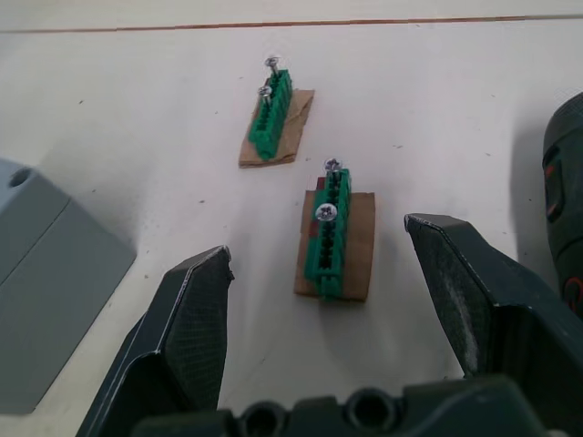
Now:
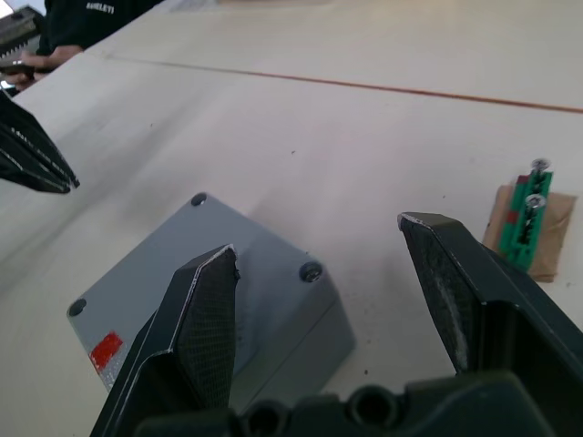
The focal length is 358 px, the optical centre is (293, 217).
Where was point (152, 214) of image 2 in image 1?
out of view
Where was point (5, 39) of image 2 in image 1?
out of view
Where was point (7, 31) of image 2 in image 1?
out of view
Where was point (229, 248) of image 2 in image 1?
on the gripper
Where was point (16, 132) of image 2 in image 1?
out of view
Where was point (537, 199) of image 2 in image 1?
moved
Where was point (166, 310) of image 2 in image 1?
on the gripper
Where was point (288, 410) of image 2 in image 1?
on the gripper
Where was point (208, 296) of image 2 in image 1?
on the gripper
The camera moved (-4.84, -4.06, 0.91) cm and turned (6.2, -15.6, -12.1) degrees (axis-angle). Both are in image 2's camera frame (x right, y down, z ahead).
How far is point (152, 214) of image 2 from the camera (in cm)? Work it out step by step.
Match in image 1: out of view, so can't triangulate
Depth by eye ≈ 22.1 cm
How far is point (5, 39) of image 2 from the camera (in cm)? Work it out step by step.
Match in image 1: out of view, so can't triangulate
Depth by eye ≈ 17.3 cm
